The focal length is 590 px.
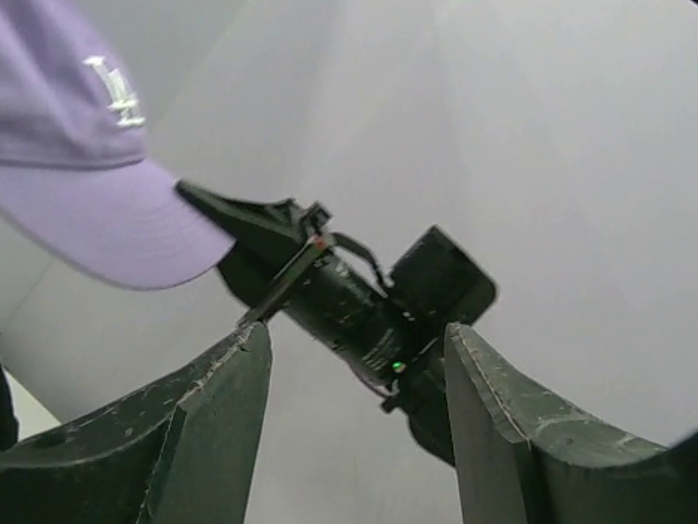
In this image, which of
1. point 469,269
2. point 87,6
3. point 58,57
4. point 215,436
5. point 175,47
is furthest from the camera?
point 175,47

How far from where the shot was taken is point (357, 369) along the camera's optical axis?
433 millimetres

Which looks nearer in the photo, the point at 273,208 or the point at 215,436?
the point at 215,436

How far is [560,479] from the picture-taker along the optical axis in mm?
51

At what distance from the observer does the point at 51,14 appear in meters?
0.305

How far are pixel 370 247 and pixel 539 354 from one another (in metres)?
0.258

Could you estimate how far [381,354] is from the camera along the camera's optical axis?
1.365 ft

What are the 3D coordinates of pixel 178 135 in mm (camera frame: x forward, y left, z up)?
(855, 244, 182)

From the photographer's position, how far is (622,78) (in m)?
0.728

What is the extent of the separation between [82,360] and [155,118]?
36.9cm

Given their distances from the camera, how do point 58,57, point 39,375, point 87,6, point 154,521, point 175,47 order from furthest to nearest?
point 39,375, point 175,47, point 87,6, point 58,57, point 154,521

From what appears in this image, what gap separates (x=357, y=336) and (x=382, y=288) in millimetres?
41

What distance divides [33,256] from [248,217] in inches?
24.23

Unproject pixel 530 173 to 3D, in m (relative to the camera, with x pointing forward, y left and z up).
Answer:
(0.745, -0.234, 0.113)

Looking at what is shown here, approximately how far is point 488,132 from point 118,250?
57.6cm

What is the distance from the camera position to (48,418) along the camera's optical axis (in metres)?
0.814

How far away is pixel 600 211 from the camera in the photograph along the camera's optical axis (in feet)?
2.378

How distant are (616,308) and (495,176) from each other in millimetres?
225

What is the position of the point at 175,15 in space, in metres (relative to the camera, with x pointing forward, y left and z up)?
(0.775, 0.226, 0.321)

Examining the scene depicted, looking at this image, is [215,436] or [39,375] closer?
[215,436]

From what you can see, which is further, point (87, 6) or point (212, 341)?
point (212, 341)

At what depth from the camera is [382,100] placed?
0.792 m

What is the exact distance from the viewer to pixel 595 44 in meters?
0.737
